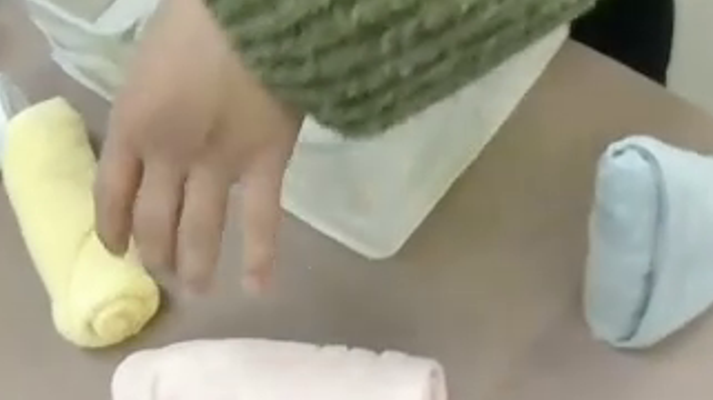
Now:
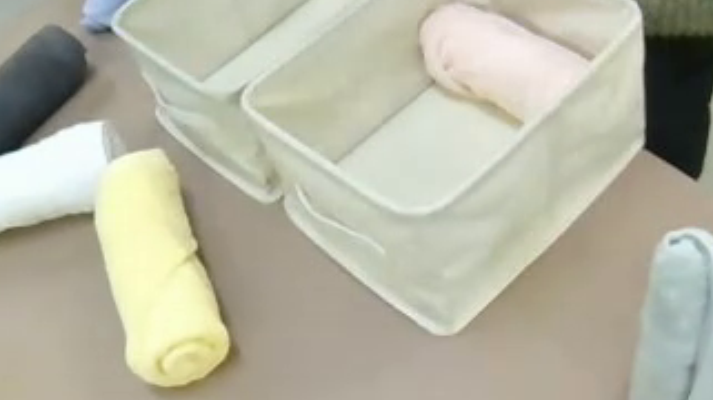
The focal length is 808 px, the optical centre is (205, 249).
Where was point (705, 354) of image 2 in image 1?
[661, 261]
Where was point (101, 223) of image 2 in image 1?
[10, 184]
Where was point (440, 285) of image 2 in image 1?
[372, 208]
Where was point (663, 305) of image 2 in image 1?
[613, 221]
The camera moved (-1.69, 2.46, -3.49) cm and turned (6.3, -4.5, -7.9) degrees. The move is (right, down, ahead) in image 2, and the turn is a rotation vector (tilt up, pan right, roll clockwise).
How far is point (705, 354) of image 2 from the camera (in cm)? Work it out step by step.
In image 1: (661, 261)
Lens distortion: too large to triangulate
Depth ~ 40.9 cm
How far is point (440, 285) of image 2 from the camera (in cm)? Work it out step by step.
In image 1: (372, 208)
Lens distortion: too large to triangulate
Depth ~ 56.9 cm
